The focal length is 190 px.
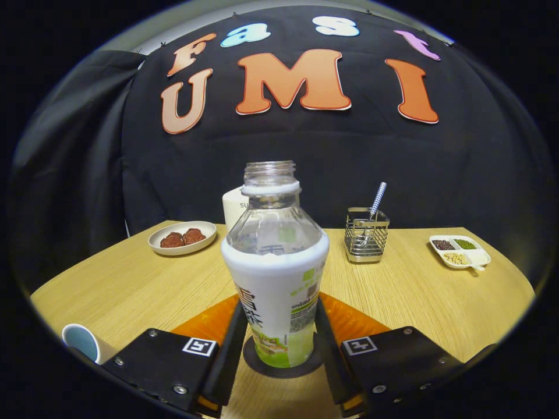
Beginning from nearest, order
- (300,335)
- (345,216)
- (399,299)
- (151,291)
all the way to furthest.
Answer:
(300,335), (399,299), (151,291), (345,216)

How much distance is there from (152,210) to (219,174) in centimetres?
44.3

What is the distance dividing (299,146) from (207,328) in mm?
515

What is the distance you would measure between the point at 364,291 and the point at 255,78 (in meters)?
0.695

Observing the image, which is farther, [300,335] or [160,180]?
[160,180]

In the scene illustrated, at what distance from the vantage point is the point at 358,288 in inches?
9.82

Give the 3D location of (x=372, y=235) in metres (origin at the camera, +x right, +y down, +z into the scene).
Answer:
(0.178, 0.056, 0.330)

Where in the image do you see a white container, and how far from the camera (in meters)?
[234, 207], 0.287 meters

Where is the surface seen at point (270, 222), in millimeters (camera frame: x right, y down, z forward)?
(-4, 7, 87)

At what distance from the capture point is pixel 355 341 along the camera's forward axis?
0.200 feet

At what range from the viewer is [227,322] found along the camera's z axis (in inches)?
3.60

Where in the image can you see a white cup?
(81, 342)

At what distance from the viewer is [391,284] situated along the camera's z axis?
245mm

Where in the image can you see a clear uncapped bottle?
(276, 273)

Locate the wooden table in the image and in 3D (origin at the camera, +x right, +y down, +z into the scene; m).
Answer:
(416, 291), at (0.213, 0.144, 0.212)

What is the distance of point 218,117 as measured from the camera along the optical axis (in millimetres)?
544

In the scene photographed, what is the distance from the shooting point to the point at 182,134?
0.608 m

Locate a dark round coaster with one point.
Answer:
(254, 362)

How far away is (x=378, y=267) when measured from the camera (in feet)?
0.972

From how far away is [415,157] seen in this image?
0.427m

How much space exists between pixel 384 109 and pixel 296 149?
30.1 cm

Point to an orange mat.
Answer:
(355, 323)
